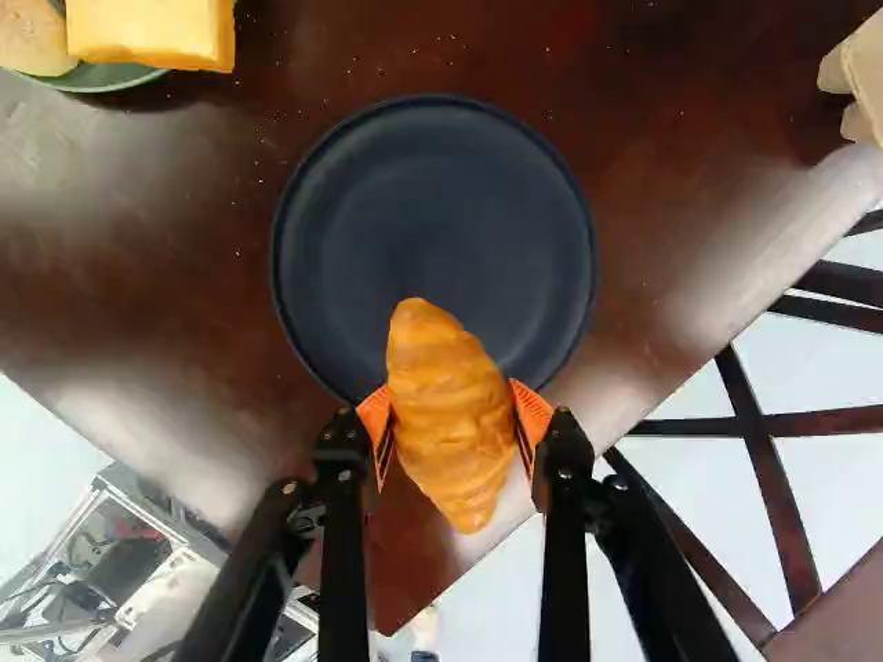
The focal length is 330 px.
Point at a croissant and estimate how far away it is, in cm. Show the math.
Position in the image: (450, 414)
Endpoints: (393, 423), (512, 406)
Size in pixels = √((512 - 393)² + (423 - 406)²) = 120 px
Physical size ≈ 5.9 cm
Depth = focal length · physical size / size in pixels = 330 · 5.9 / 120 = 16.2 cm
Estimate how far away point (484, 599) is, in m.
1.282
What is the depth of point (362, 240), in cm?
26.3
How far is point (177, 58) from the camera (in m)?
0.202
